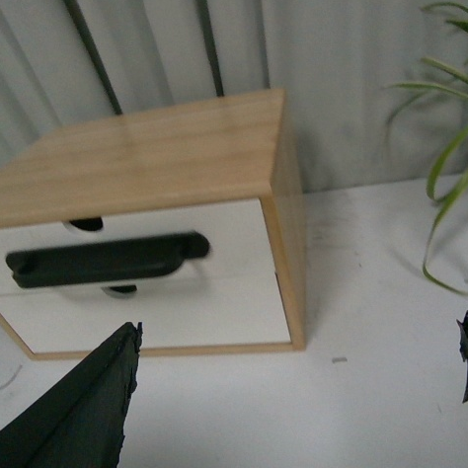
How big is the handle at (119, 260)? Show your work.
Physical size ≈ 18.0 cm
Endpoints: (11, 273), (210, 250)
Size in the image = √((210 − 11)² + (273 − 250)²) = 200 px
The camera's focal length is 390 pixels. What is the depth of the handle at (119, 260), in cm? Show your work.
Depth = focal length × physical size ÷ size in the image = 390 × 18.0 ÷ 200 = 35.1 cm
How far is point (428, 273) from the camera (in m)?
0.454
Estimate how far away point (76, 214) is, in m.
0.328
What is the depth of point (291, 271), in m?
0.351
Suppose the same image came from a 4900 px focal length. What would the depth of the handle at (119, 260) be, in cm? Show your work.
Depth = focal length × physical size ÷ size in the image = 4900 × 18.0 ÷ 200 = 441.0 cm
